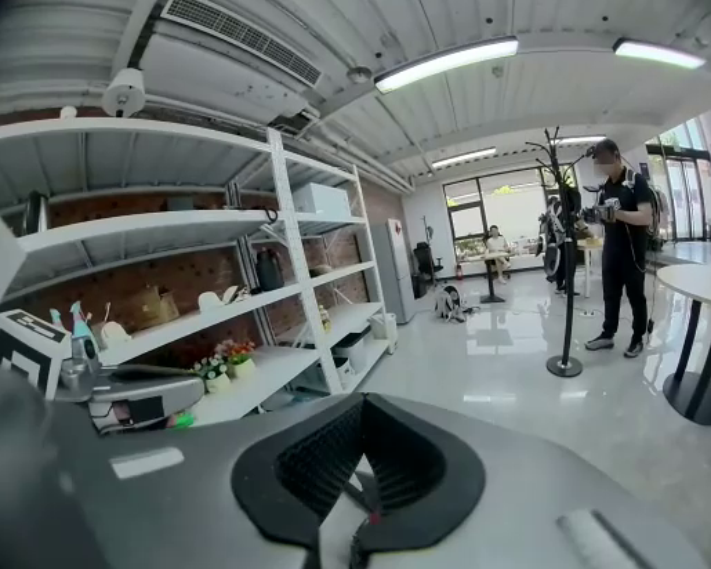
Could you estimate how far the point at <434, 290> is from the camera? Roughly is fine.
440 centimetres
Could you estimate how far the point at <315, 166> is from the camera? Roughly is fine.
137 centimetres
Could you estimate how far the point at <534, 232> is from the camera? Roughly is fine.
386 centimetres
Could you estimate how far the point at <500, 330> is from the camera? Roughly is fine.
192 centimetres
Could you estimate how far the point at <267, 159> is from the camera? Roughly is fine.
117 centimetres
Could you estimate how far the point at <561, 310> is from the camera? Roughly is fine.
190 centimetres
